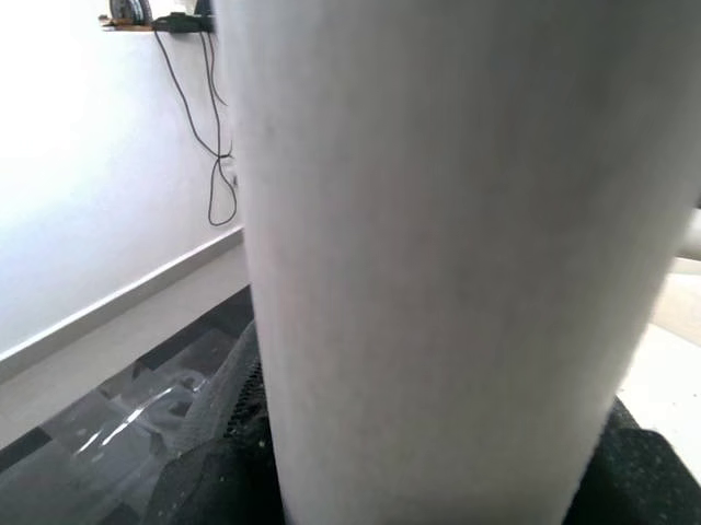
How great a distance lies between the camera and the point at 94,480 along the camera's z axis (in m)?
0.82

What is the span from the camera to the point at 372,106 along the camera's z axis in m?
0.04

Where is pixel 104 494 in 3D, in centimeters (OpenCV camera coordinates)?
(-45.0, 42.0, 80.0)

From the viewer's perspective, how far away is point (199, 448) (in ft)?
0.20

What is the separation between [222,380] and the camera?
70 mm

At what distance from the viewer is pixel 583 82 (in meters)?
0.04

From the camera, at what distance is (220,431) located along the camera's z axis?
0.206ft

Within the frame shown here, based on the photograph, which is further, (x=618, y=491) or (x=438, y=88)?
(x=618, y=491)

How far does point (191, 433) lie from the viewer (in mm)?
63

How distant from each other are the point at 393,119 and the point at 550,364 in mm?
33

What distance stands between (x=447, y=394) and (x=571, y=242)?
0.02 metres

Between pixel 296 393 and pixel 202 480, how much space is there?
0.02m

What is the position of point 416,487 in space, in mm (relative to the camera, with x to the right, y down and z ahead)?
(9, 30, 60)

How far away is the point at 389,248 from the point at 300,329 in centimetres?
1.6

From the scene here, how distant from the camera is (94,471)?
82.9 cm

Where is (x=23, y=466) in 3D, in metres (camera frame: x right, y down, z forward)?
(-0.623, 0.385, 0.837)

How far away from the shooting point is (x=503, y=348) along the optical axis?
0.05 metres

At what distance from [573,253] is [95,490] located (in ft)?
3.27

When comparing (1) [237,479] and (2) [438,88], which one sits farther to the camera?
(1) [237,479]
